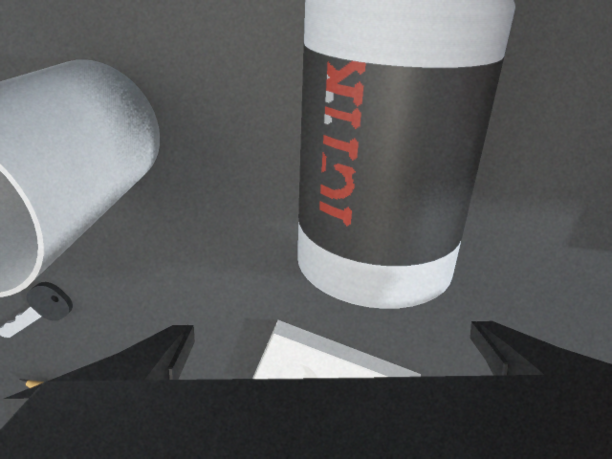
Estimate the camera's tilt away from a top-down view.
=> Roughly 31 deg
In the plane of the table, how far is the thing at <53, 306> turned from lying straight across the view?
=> Roughly 36 deg
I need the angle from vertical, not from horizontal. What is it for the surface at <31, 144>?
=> Roughly 1 deg
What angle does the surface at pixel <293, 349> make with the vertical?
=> Roughly 90 deg
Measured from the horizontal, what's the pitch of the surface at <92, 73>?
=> Roughly 89 deg
